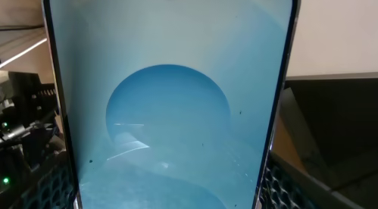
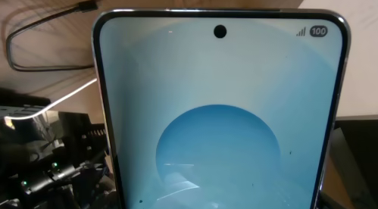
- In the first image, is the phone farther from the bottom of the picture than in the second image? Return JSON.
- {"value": "yes"}
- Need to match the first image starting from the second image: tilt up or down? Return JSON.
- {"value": "down"}
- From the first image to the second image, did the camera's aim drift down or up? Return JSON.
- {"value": "up"}
